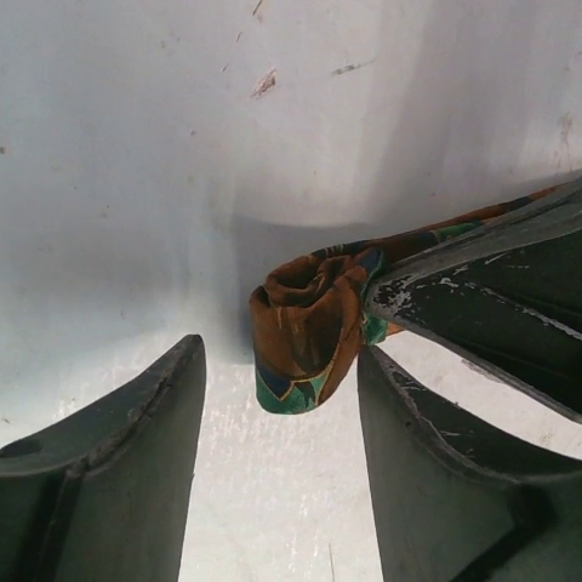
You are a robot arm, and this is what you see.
(1) Given the gripper's current pointing direction, how far ahead of the fingertips is the small loose roll seen at (302, 325)?
Solution: 7 millimeters
(2) How far sideways must you move the gripper to be aligned with the small loose roll seen at (302, 325)?
Solution: Right 7 millimeters
